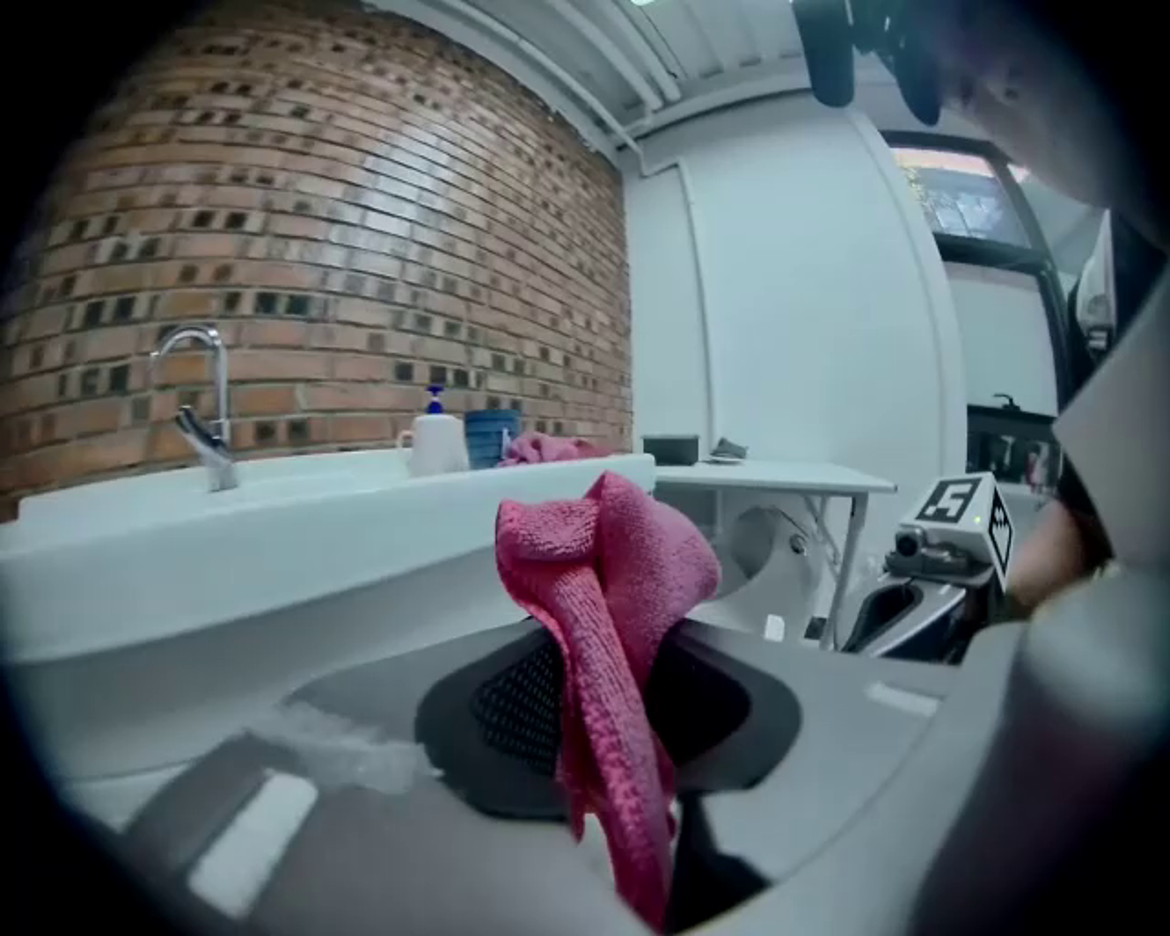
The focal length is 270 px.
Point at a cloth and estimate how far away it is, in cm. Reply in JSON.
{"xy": [534, 446], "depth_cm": 30.4}
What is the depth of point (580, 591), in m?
0.084
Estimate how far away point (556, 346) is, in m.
0.875
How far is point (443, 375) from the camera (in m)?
0.588
